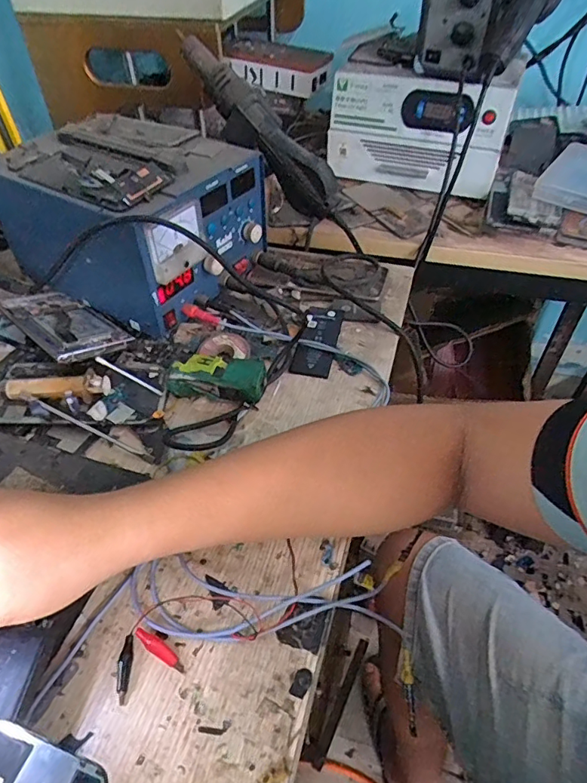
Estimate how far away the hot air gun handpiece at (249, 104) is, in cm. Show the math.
Edges: (192, 35), (329, 213)
True size ≈ 24.5 cm
Size in the image = √((329 - 192)² + (213 - 35)²) = 225 px
Focal length ≈ 500 px
Distance = focal length · true size / size in the image = 500 · 24.5 / 225 = 54.4 cm
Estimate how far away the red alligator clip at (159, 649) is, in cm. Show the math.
Edges: (134, 631), (183, 667)
True size ≈ 3.8 cm
Size in the image = √((183 - 134)² + (667 - 631)²) = 61 px
Distance = focal length · true size / size in the image = 500 · 3.8 / 61 = 31.1 cm
